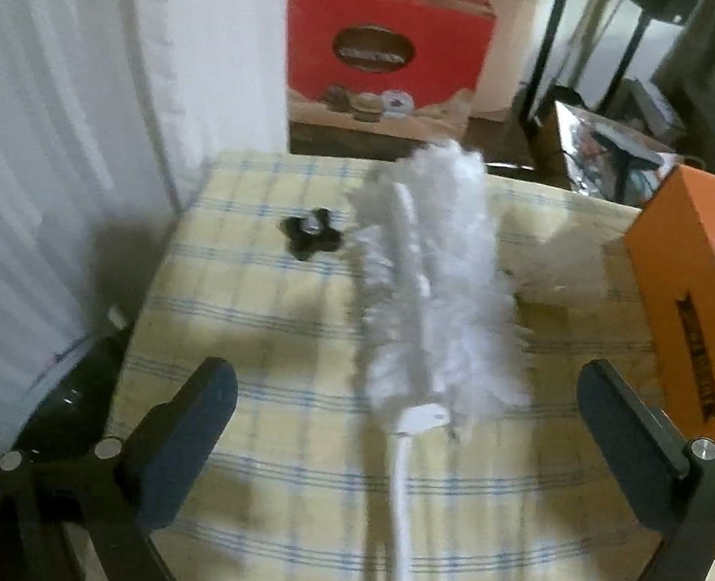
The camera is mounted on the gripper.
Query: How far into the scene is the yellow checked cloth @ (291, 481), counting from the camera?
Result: ~8.1 inches
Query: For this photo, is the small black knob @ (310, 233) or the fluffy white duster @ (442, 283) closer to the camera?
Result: the fluffy white duster
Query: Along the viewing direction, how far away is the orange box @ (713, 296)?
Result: ~7.5 inches
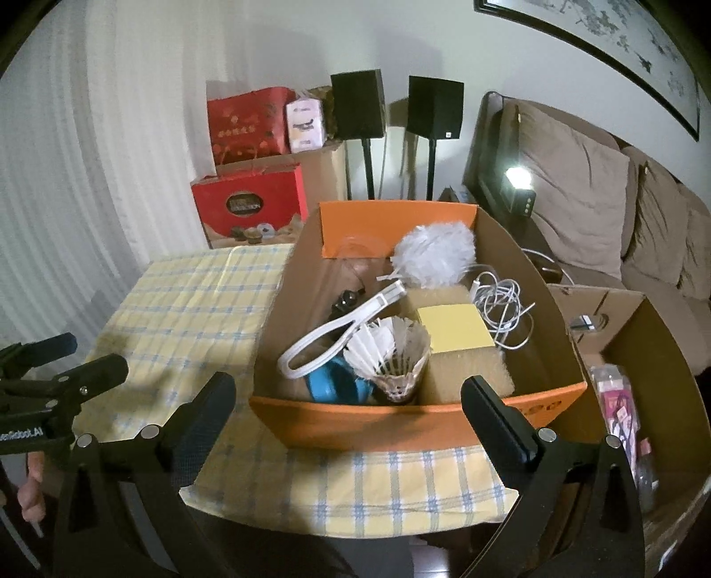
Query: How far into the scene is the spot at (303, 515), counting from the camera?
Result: ~6.3 inches
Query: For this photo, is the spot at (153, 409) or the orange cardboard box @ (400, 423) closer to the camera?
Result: the orange cardboard box @ (400, 423)
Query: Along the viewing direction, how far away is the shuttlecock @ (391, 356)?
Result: ~8.7 inches
